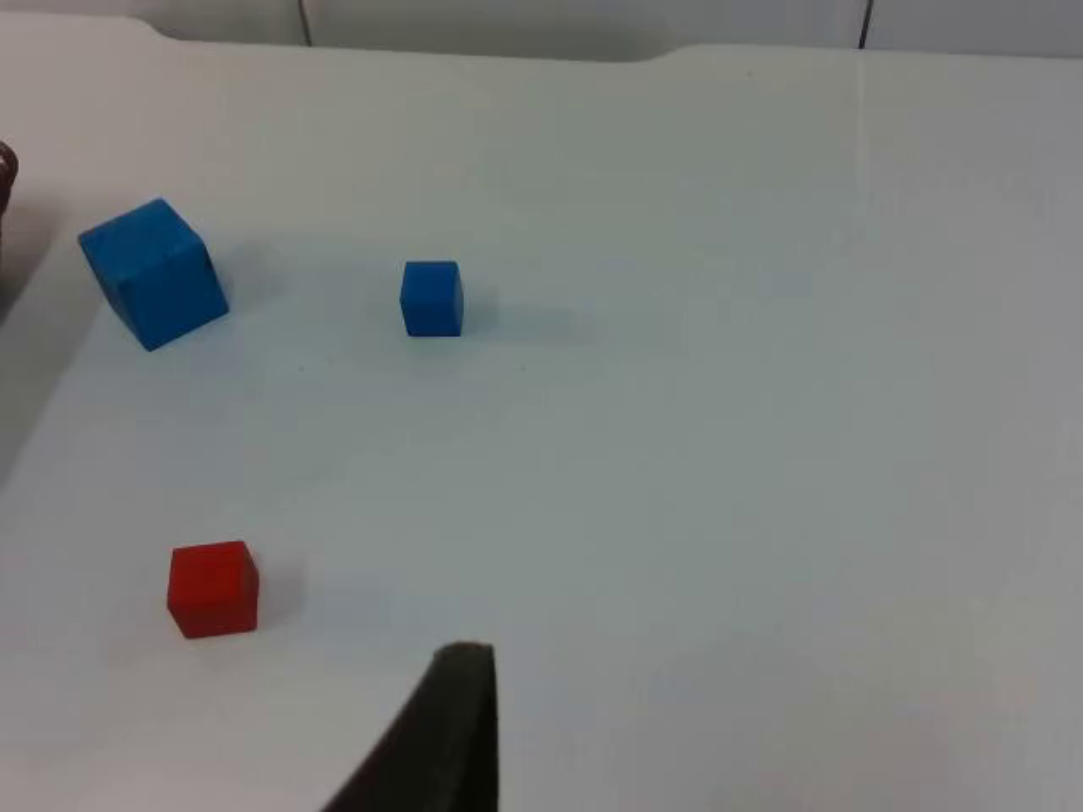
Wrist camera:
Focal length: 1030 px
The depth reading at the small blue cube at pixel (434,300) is 53.3 cm.
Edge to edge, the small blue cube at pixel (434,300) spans 3.3 cm.
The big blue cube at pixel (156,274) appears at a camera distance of 52.7 cm.
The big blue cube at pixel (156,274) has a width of 5.6 cm.
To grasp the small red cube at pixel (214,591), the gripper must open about 3.9 cm.
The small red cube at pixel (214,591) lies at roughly 42.5 cm from the camera.
